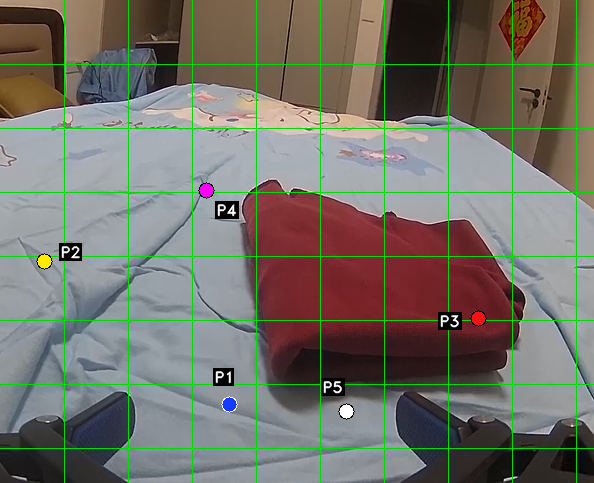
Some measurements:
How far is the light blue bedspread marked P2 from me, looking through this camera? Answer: about 31.9 cm
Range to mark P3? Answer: about 28.3 cm
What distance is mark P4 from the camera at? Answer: about 58.1 cm
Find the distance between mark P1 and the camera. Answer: about 23.1 cm
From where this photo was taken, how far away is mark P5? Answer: about 23.8 cm
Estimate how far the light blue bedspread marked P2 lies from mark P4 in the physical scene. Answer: about 29.3 cm
